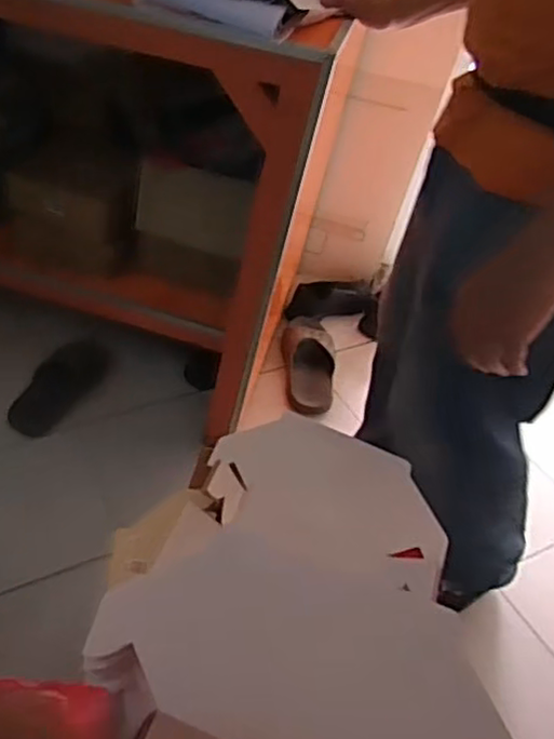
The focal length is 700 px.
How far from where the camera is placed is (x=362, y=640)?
32.91 inches

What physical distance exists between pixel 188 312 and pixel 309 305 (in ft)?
1.196

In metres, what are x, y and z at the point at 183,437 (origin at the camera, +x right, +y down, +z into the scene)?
(-0.191, 0.126, 1.366)

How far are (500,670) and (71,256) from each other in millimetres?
1058

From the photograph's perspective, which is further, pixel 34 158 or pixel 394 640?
pixel 34 158

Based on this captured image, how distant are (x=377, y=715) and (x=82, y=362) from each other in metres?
0.888

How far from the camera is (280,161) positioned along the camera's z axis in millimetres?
991

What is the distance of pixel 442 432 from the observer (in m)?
0.961

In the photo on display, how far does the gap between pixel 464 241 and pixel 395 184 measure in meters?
0.975

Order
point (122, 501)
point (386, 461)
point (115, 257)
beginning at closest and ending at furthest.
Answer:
point (386, 461) → point (122, 501) → point (115, 257)

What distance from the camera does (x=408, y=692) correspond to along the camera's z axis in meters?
0.823

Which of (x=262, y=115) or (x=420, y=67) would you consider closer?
(x=262, y=115)

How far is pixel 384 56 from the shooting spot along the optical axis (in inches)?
60.15

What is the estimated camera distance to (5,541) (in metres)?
1.178

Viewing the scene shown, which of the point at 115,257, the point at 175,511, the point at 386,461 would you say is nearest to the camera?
the point at 175,511

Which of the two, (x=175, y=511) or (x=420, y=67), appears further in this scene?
(x=420, y=67)

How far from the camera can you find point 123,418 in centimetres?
139.2

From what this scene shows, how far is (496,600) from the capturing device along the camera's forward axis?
4.417ft

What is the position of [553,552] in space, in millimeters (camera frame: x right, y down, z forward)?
(479, 318, 1429)

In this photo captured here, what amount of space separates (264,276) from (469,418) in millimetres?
378

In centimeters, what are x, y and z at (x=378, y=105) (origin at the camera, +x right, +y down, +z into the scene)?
(22.5, -61.5, 161.7)

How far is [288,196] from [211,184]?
0.284 meters

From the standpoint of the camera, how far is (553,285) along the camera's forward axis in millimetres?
721
